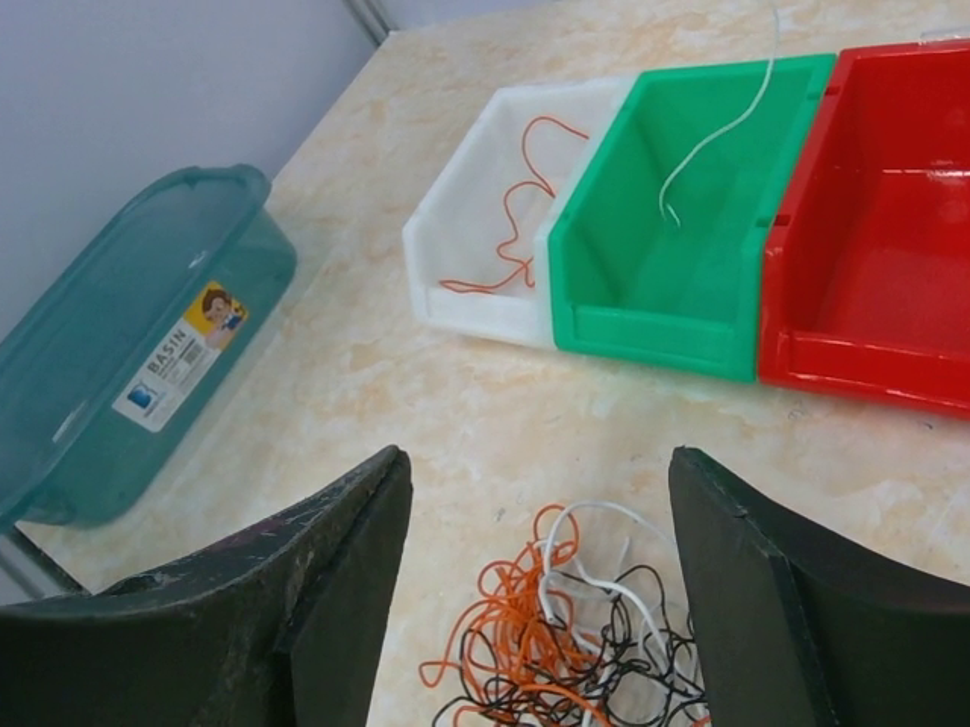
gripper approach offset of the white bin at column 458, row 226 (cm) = 29
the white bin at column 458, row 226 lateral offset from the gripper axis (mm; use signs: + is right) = -66
